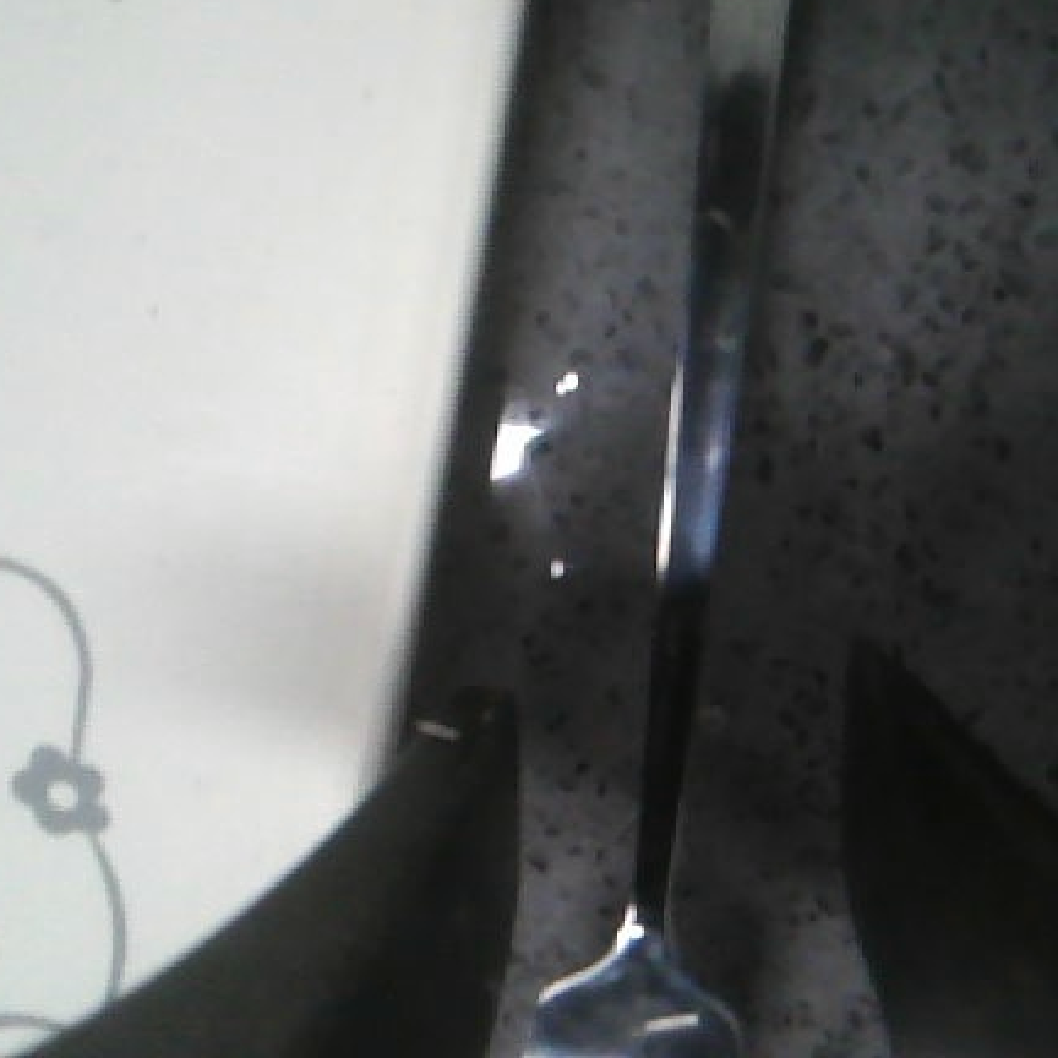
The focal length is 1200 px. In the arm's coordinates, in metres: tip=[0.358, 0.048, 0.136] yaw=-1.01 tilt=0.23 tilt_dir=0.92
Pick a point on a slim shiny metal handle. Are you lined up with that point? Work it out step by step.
Slim shiny metal handle: pixel (689, 483)
Where the gripper would land: (708, 684)
Gap right in the picture ≈ -0.002 m
Gap up in the picture ≈ 0.024 m
Picture right, in the arm's axes = (cos(yaw), sin(yaw)) = (cos(-1.01), sin(-1.01)) = (0.532, -0.847)
Picture up, in the arm's axes = (-sin(yaw), cos(yaw)) = (0.847, 0.532)
Move = gap right · picture right + gap up · picture up = -0.002 · (0.532, -0.847) + 0.024 · (0.847, 0.532) = (0.019, 0.014) m
New position = tip + move = (0.358, 0.048) + (0.019, 0.014) = (0.377, 0.062) m
Distance to move = √(0.019² + 0.014²) = 0.024 m
Lined up (within 0.02 m)? 0.024 ≥ 0.02, so no
